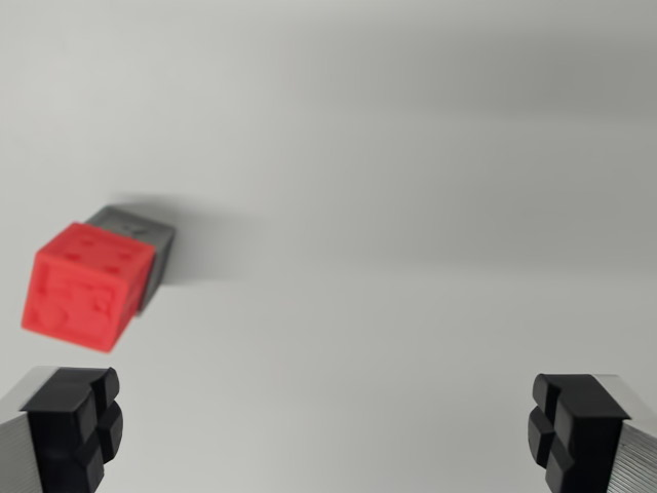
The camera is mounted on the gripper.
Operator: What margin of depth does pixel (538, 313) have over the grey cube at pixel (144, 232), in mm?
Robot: Around 63mm.
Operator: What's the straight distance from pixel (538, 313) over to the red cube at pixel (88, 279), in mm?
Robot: Around 351mm.
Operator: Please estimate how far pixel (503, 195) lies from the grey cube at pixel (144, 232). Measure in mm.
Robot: Around 276mm.
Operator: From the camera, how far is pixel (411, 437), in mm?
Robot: Around 492mm.
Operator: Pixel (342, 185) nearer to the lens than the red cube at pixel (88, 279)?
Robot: No.
